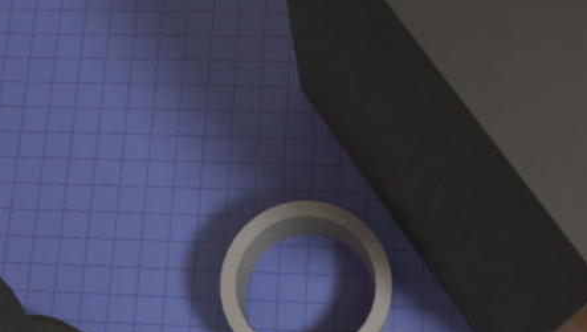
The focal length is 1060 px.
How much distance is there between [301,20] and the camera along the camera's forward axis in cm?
53.1

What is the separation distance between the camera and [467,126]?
1.234 ft

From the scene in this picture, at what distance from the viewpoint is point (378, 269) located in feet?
1.891

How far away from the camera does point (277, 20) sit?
67.3cm

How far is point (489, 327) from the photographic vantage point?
0.559 meters

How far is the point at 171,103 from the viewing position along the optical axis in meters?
0.662

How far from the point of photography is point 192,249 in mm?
635

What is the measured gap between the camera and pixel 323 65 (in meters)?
0.547

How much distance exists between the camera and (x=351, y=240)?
23.73 inches
